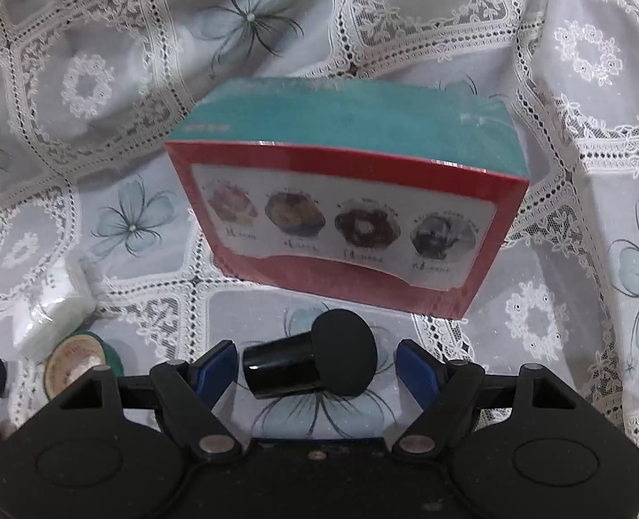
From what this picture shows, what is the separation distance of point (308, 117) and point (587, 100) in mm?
149

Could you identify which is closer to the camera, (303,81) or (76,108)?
(303,81)

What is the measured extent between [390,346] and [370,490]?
117 mm

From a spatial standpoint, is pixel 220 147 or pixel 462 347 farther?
pixel 462 347

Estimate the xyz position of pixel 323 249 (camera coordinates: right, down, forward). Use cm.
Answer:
(0.2, -0.5, 14.8)

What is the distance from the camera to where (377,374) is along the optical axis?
15.0cm

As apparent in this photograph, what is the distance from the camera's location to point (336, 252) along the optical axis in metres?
0.148

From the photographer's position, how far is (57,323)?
0.148 metres

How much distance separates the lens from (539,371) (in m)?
0.077

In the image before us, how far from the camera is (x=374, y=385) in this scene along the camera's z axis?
14.6cm

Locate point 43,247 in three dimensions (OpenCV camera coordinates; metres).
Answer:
(-0.232, -0.011, 0.216)

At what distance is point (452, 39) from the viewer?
0.165m

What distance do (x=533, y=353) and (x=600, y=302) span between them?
44mm

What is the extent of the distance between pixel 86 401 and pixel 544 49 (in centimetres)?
25.8

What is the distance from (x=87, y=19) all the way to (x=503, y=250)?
306 mm

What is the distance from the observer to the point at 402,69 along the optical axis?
0.175 metres

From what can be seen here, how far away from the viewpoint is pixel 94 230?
0.740ft

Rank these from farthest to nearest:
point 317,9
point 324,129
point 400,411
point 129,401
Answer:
point 317,9, point 400,411, point 324,129, point 129,401

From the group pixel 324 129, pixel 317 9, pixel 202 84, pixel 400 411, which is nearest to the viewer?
pixel 324 129

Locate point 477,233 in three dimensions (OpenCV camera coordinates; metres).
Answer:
(0.058, -0.010, 0.116)

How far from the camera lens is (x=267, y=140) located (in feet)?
0.373

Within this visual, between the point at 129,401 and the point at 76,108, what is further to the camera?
the point at 76,108

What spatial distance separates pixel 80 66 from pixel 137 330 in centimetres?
18.3
